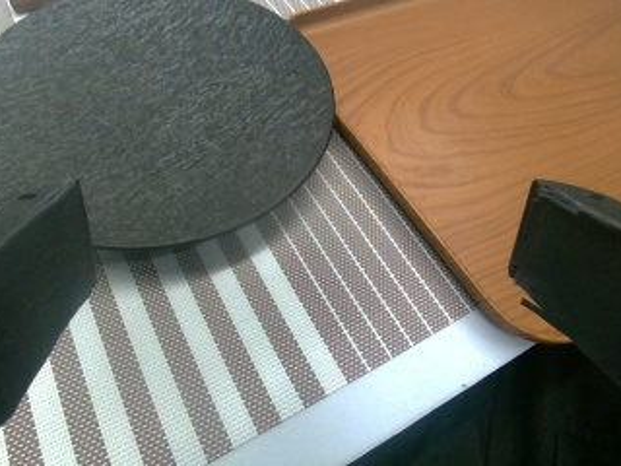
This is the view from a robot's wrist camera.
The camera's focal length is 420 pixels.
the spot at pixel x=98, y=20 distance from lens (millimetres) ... 264
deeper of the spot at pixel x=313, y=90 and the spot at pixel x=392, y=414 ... spot at pixel x=313, y=90
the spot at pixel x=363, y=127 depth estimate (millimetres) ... 267
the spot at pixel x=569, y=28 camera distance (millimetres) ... 352
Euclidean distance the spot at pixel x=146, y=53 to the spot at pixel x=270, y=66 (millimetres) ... 81
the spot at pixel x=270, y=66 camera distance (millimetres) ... 264
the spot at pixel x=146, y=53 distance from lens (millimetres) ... 261
